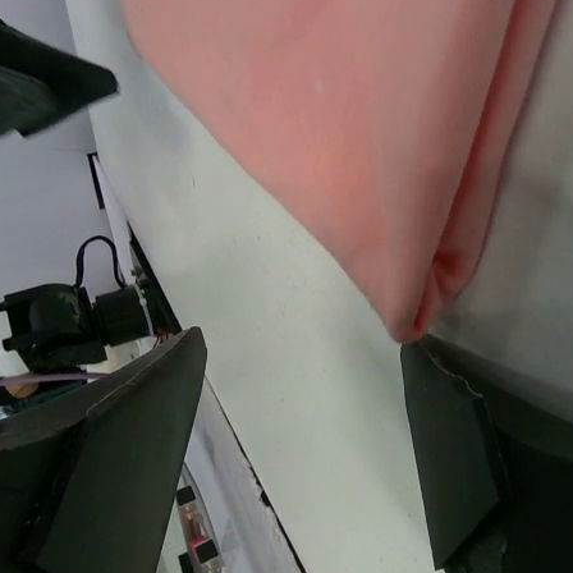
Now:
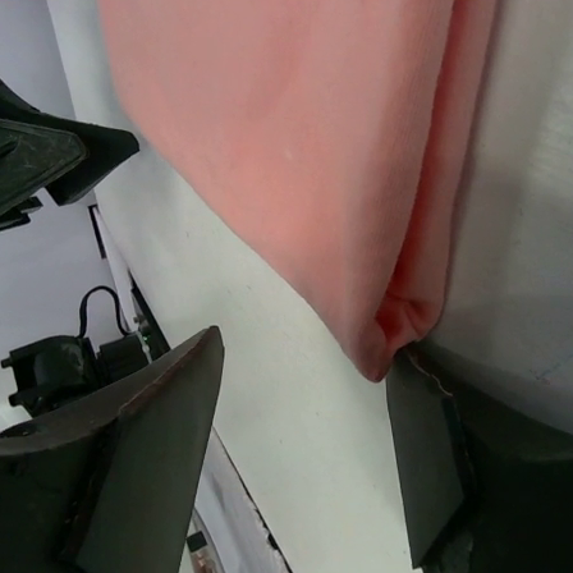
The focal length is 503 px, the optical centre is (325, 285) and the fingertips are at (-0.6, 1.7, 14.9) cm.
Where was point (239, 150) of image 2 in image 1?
[264, 78]
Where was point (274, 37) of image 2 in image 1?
out of view
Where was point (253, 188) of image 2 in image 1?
[277, 121]
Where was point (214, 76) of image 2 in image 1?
out of view
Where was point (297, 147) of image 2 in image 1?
[330, 75]
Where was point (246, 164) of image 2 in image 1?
[269, 96]
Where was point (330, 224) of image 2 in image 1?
[365, 158]
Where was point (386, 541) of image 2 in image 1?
[390, 503]
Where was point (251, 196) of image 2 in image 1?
[274, 129]
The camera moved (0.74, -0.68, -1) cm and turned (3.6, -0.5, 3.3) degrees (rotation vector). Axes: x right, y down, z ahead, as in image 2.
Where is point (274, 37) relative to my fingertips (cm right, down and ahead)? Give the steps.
Match in image 1: out of view, so can't triangulate
Depth ≈ 13.7 cm
Right of the camera = (x − centre x) × depth ÷ focal length = (274 − 325) × 13.7 ÷ 503 = -1.4 cm
Down from the camera = (y − centre y) × depth ÷ focal length = (37 − 285) × 13.7 ÷ 503 = -6.8 cm
From the fingertips = (right, down, depth) − fingertips = (-1.4, -6.8, 13.7) − (-0.6, 1.7, 14.9) = (-0.8, -8.5, -1.2) cm
Would the fingertips close on that exact spot? no
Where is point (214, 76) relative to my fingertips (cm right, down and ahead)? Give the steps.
Match in image 1: out of view, so can't triangulate
Depth ≈ 17.2 cm
Right of the camera = (x − centre x) × depth ÷ focal length = (214 − 325) × 17.2 ÷ 503 = -3.8 cm
Down from the camera = (y − centre y) × depth ÷ focal length = (76 − 285) × 17.2 ÷ 503 = -7.1 cm
From the fingertips = (right, down, depth) − fingertips = (-3.8, -7.1, 17.2) − (-0.6, 1.7, 14.9) = (-3.2, -8.8, 2.3) cm
Would the fingertips close on that exact spot? no
